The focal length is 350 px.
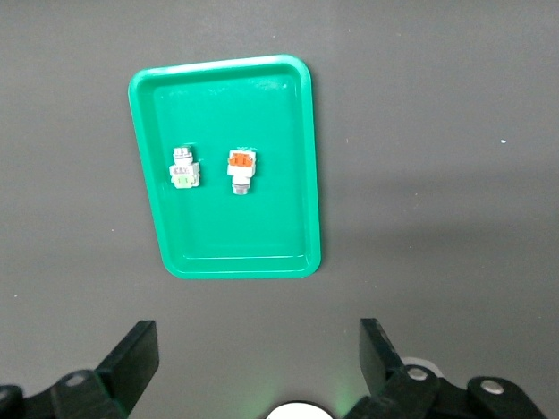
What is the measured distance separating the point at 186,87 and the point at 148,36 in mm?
87

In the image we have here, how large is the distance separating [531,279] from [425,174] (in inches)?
9.65

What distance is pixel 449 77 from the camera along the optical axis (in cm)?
46.4

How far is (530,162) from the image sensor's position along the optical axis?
0.48 metres

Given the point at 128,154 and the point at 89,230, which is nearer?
the point at 128,154

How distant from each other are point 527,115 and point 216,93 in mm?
433

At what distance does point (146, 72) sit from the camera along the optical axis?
494 millimetres

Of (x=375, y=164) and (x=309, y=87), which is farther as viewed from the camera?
(x=375, y=164)

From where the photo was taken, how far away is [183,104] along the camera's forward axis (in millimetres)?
524

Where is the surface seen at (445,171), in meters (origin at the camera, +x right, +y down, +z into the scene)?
(0.243, -0.055, 0.502)

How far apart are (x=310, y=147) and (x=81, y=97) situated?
14.53 inches

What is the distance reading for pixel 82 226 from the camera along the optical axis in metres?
0.62

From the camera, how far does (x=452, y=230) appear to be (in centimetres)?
52.8

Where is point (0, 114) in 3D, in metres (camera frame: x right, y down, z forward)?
(-0.458, -0.156, 0.569)

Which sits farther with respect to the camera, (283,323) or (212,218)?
(283,323)

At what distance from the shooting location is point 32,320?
702 millimetres

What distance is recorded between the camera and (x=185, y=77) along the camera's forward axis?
1.634 ft

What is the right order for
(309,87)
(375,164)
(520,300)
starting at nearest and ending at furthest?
1. (309,87)
2. (375,164)
3. (520,300)

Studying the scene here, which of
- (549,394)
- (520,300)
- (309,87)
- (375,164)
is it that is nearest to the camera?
(309,87)

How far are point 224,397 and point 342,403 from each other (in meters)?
0.23

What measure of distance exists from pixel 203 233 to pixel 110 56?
30.4 cm

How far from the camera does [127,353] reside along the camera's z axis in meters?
0.12

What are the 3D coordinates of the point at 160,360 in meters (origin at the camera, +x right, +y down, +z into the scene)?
(-0.238, 0.302, 0.689)
